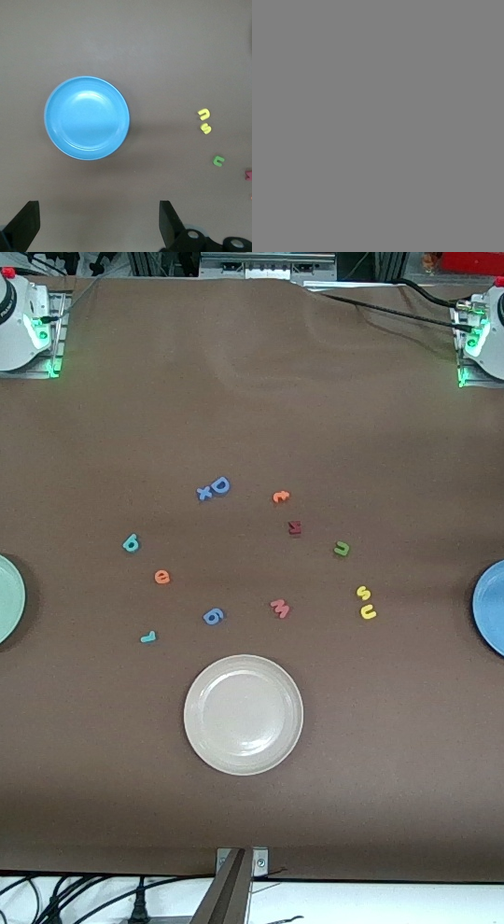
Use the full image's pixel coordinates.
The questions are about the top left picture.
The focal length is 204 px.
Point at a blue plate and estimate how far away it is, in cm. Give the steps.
Pixel: (86, 118)
Edge pixels: (44, 118), (129, 118)
Size in the image = 129 - 44 = 85 px
Physical size ≈ 19.9 cm
Depth = focal length × physical size / size in the image = 204 × 19.9 / 85 = 47.8 cm
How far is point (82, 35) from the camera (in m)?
0.460
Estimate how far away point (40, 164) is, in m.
0.523
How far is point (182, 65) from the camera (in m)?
0.469
